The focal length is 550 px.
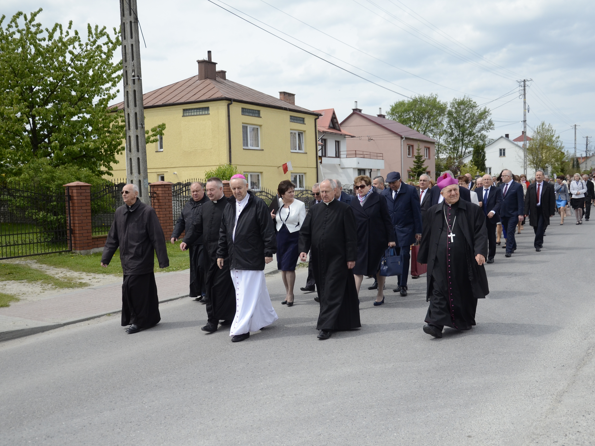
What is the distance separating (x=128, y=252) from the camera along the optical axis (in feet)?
23.5

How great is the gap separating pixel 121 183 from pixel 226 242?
383 inches

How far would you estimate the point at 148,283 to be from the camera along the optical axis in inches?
286

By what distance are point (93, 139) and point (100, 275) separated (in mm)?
12521

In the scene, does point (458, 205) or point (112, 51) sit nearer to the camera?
point (458, 205)

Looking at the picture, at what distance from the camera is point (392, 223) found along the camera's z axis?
28.0 feet

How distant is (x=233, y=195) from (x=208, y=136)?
25532 mm

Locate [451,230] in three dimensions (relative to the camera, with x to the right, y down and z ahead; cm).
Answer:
(174, 9, 621)

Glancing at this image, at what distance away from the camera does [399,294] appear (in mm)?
8894

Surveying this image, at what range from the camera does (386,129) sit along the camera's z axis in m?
59.3

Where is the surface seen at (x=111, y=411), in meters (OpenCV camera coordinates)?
(-1.45, 1.47, 4.31)

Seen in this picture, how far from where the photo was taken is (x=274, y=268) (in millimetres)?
12582

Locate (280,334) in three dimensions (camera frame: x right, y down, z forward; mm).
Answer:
(-205, 1340, 6615)

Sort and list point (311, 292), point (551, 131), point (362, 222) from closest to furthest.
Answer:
point (362, 222)
point (311, 292)
point (551, 131)

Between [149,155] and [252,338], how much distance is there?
29.0m

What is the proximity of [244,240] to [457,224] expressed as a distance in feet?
8.12

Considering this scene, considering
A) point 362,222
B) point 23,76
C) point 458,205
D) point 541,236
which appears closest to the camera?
point 458,205

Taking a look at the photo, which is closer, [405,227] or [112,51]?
[405,227]

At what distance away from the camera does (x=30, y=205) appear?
526 inches

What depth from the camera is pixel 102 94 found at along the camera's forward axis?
2351 centimetres

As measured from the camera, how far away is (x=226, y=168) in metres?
25.8

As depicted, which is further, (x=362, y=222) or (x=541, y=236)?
(x=541, y=236)

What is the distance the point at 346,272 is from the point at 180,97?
2835cm
